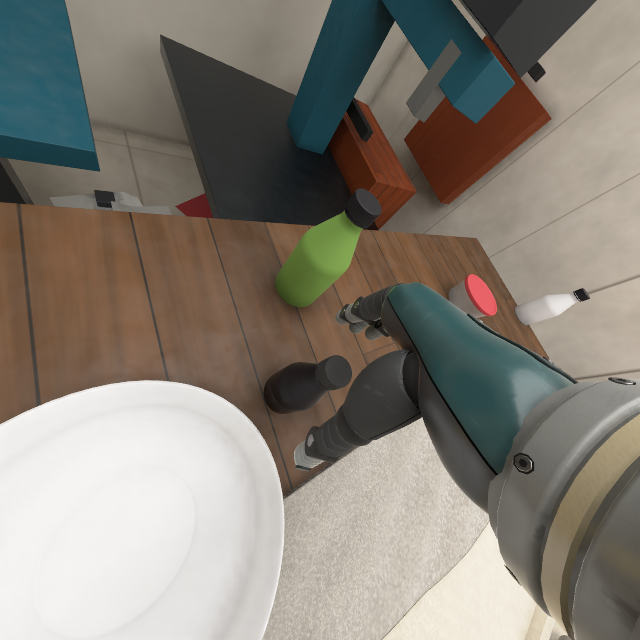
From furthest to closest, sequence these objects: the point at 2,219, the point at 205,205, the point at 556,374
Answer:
the point at 205,205, the point at 2,219, the point at 556,374

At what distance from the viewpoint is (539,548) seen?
0.05 metres

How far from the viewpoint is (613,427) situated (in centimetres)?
4.6

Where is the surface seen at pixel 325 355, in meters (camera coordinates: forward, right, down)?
(0.357, 0.008, 0.054)

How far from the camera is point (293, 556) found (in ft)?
0.77

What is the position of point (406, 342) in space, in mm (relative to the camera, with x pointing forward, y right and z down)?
(103, 38, 10)

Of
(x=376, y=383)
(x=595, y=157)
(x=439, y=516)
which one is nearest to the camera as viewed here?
(x=376, y=383)

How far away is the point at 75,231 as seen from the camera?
257 millimetres

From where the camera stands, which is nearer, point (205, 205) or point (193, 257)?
point (193, 257)

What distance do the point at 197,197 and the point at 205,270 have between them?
1158mm

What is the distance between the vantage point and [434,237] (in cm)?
72.3

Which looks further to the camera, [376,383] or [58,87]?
[58,87]

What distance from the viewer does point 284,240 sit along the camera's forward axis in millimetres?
406

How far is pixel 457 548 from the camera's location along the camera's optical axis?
1.086 ft

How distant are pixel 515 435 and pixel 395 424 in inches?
1.85

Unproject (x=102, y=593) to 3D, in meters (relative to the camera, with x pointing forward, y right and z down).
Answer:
(0.167, -0.154, 0.193)

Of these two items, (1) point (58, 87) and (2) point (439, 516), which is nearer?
(2) point (439, 516)

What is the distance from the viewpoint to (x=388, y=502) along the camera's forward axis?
30.6 cm

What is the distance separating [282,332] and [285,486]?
0.18 meters

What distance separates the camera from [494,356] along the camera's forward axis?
7.1cm

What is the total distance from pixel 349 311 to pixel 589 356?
124.9 cm

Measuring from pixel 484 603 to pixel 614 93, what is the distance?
1.41 meters

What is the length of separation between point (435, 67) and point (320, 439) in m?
0.82
